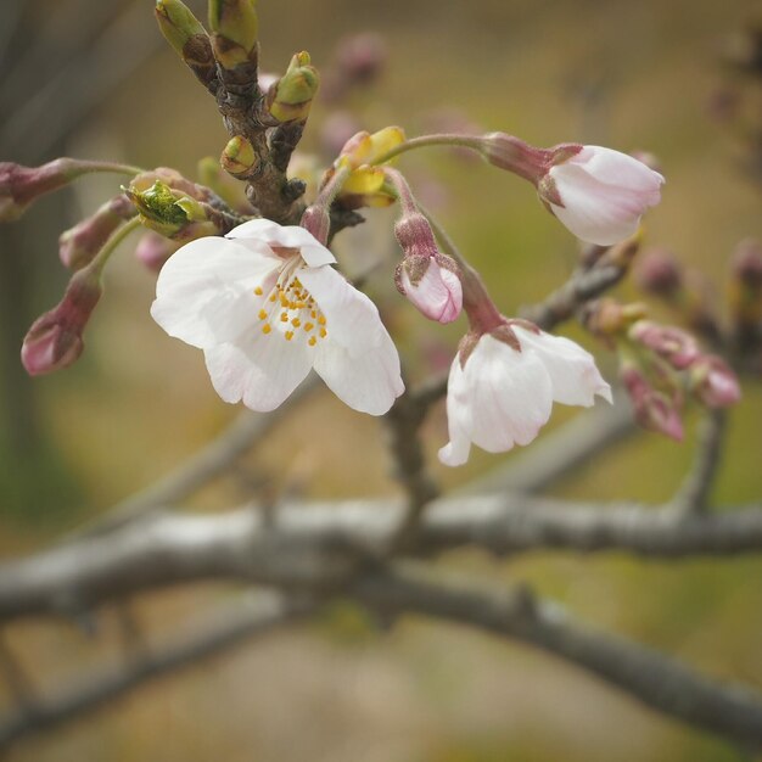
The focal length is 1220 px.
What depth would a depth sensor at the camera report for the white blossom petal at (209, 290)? about 0.143 metres
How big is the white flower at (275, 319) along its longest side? about 0.031 metres
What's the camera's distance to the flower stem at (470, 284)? about 0.151 metres
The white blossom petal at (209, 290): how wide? about 0.012 metres
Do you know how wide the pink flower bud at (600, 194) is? about 0.011 metres
